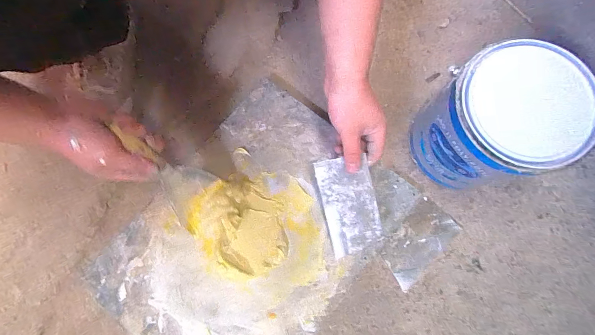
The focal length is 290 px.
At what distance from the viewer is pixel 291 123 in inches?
19.30

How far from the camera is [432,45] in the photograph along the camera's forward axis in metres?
0.527

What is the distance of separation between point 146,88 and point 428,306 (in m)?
0.553

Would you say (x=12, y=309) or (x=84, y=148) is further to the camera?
(x=12, y=309)

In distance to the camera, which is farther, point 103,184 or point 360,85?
point 103,184

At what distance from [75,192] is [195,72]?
10.80 inches

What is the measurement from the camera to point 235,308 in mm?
422

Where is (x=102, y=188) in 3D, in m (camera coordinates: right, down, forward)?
(-0.317, 0.034, 0.478)

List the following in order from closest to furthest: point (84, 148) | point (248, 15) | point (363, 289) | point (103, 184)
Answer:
point (84, 148)
point (363, 289)
point (103, 184)
point (248, 15)

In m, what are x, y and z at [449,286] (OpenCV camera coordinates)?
(0.224, 0.176, 0.430)

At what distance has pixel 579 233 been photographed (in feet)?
1.440

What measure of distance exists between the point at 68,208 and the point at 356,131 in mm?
463

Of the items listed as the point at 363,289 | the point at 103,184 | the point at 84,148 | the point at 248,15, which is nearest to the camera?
the point at 84,148

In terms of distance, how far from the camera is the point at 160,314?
1.410 ft

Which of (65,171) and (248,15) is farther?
(248,15)

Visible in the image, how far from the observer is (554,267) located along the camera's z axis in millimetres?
431

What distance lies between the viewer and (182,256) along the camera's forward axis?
1.460 feet

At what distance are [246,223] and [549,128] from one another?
1.420 ft

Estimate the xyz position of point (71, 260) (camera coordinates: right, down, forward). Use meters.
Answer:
(-0.350, 0.143, 0.453)

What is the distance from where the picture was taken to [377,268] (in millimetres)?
436

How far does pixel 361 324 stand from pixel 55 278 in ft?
1.534

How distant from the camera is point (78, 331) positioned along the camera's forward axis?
0.437m

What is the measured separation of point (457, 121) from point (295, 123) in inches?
9.67
